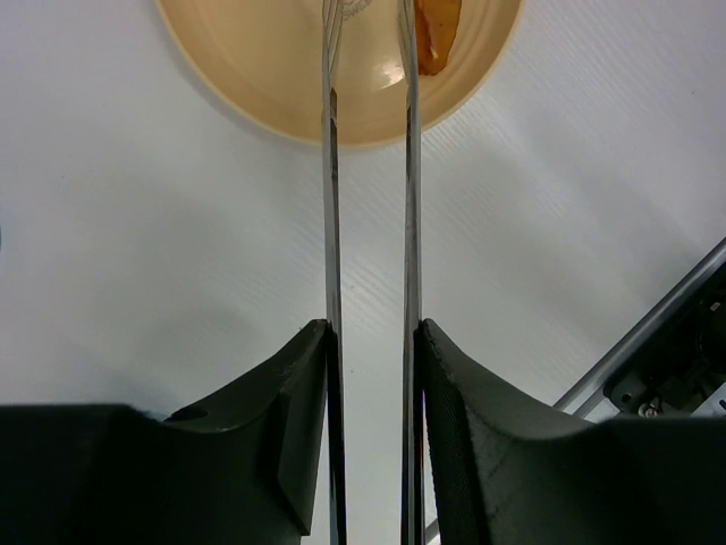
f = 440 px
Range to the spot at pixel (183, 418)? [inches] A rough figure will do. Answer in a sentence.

The distance between the lens and the spot at pixel (183, 418) is 3 in.

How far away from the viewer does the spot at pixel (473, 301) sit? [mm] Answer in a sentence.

The spot at pixel (473, 301) sits 307 mm from the camera.

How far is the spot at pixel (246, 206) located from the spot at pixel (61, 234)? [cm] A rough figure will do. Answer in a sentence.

Going straight from the spot at pixel (246, 206) to the spot at pixel (61, 234) covers 11 cm.

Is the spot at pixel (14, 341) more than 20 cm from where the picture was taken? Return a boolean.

true

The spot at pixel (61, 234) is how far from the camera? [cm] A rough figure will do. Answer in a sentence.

The spot at pixel (61, 234) lies at roughly 26 cm from the camera.

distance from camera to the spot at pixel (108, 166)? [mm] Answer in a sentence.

From the lens, the spot at pixel (108, 166) is about 258 mm away.

